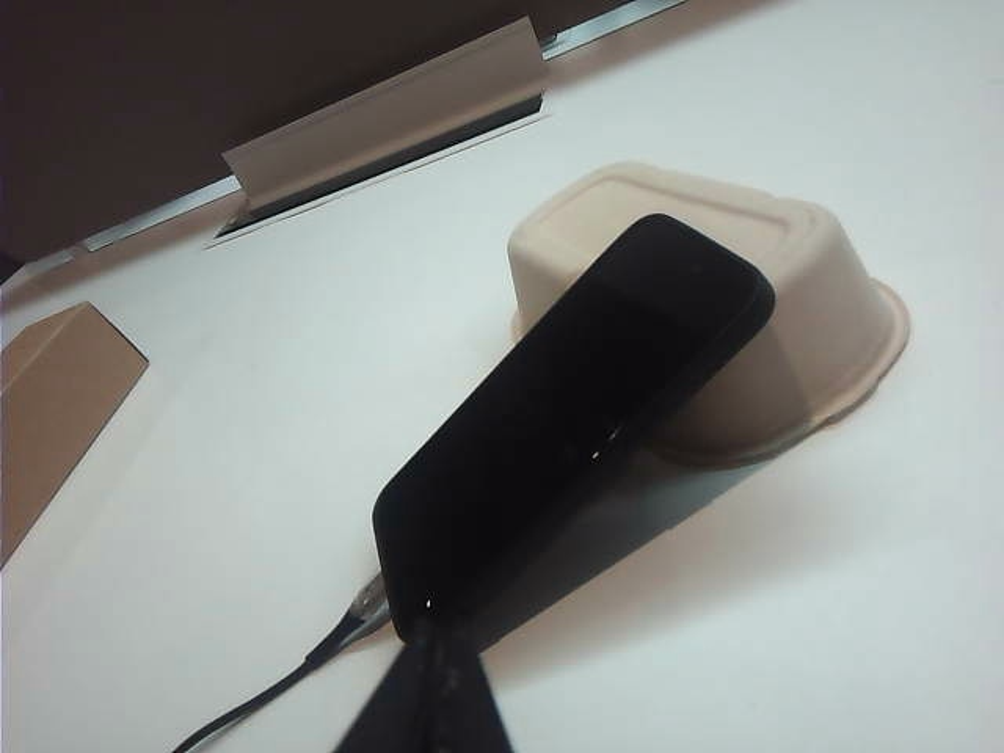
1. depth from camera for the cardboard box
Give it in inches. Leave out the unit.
20
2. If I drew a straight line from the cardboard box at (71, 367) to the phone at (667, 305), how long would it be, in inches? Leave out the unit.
18
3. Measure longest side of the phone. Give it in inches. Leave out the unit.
6
